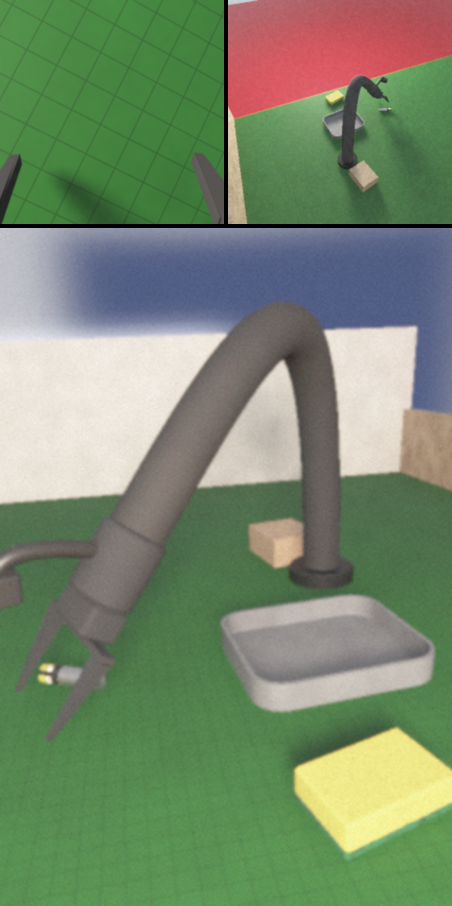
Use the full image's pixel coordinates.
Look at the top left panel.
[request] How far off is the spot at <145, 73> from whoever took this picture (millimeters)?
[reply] approximately 137mm
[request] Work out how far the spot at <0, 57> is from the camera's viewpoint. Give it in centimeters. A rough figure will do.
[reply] approximately 13cm
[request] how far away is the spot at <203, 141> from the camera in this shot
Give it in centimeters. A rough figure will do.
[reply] approximately 14cm
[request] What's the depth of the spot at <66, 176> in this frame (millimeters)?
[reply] approximately 127mm
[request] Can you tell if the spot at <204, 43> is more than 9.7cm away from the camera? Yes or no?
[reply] yes
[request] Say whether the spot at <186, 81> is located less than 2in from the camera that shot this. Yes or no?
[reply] no
